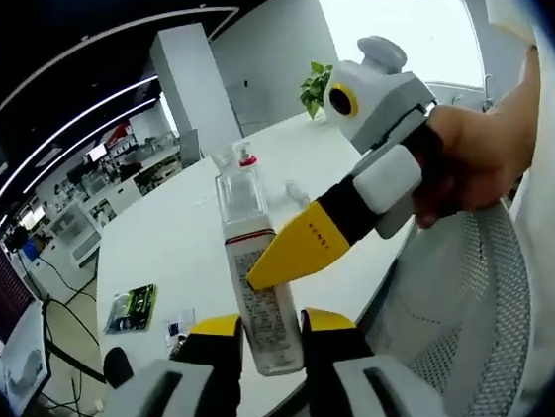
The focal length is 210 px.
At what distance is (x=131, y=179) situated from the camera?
1979 millimetres

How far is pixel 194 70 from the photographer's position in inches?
94.24

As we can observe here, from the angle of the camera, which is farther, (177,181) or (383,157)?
(177,181)

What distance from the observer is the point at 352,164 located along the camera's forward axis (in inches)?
23.84

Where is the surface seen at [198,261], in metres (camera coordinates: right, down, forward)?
(-0.171, 0.115, 0.419)

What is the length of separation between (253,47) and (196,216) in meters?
3.347

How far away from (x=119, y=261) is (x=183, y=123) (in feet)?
9.270

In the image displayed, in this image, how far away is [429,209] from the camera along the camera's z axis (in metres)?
0.119

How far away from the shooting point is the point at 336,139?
0.860 m

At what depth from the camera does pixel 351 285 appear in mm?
281

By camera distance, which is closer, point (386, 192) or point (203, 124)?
point (386, 192)

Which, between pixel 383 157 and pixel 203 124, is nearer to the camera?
pixel 383 157

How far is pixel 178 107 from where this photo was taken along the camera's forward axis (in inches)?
101.53

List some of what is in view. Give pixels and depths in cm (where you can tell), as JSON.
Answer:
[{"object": "potted plant", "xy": [314, 81], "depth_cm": 101.8}, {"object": "green packet", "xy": [132, 307], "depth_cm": 33.6}, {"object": "white table", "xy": [171, 236], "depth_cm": 54.8}, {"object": "red collar", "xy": [246, 157], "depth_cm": 46.4}, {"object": "clear bottle", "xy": [269, 325]}]

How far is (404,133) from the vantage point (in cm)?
9.4

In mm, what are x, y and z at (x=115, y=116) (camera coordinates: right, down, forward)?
(-4207, -2468, 3832)

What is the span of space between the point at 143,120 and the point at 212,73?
10.319 feet

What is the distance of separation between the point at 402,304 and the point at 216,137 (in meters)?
3.183
